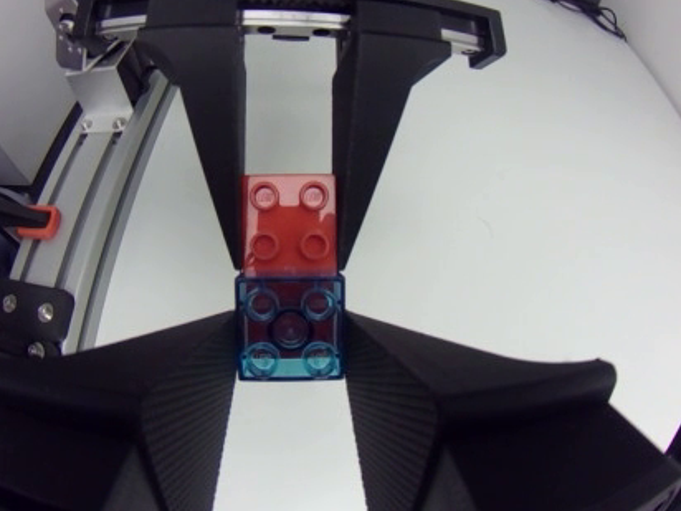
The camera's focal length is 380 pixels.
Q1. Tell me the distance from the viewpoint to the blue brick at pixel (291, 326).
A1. 109 mm

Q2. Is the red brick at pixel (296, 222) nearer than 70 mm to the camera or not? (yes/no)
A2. No

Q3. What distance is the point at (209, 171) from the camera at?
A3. 106 mm

